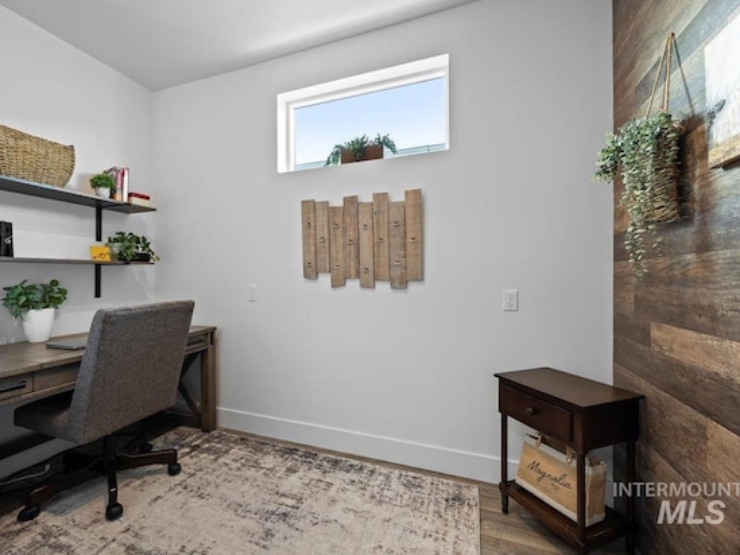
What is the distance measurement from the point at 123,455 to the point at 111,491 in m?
0.29

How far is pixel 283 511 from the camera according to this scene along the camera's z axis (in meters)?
1.82

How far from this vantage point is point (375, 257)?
7.76 ft

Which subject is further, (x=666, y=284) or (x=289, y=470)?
(x=289, y=470)

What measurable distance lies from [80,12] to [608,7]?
2.84 metres

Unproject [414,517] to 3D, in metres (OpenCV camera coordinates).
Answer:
(0.20, 1.12, 1.80)

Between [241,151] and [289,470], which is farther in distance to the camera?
[241,151]

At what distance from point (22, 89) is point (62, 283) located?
1.17 metres

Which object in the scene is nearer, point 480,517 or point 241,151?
point 480,517

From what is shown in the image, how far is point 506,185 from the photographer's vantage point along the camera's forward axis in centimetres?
211

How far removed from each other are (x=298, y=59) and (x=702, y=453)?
2841mm

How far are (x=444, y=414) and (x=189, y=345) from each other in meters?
1.71

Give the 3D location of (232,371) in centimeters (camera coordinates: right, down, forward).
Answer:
(-102, 69, 278)

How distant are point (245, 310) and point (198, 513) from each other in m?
1.30

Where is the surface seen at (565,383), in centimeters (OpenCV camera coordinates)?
(87, 47, 177)

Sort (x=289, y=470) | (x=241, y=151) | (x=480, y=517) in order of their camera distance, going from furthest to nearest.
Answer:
(x=241, y=151) → (x=289, y=470) → (x=480, y=517)

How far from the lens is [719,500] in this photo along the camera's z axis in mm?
1135

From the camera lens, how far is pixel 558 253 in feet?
6.61

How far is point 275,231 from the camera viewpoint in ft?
8.63

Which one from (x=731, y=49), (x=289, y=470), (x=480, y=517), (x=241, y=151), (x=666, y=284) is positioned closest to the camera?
(x=731, y=49)

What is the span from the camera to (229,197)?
2.77 meters

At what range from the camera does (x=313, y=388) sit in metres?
2.55

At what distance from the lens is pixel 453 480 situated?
2.15 metres
